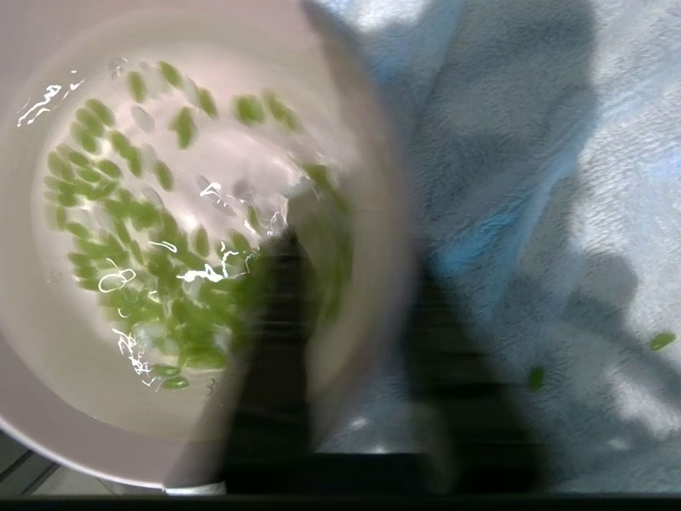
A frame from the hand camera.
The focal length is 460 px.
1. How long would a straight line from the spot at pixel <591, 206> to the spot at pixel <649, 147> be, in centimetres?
Measured in 3D, the distance from the spot at pixel <591, 206> to the spot at pixel <649, 147> is 2.0 centimetres.
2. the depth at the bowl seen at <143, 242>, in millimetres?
The estimated depth of the bowl seen at <143, 242> from the camera is 135 millimetres.
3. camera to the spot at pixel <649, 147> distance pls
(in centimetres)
The depth of the spot at pixel <649, 147> is 12.3 centimetres.
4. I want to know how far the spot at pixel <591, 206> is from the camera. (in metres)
The spot at pixel <591, 206> is at a depth of 0.126 metres.
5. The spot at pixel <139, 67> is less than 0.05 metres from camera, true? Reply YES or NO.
NO
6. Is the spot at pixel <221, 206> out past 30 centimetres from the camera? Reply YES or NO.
NO
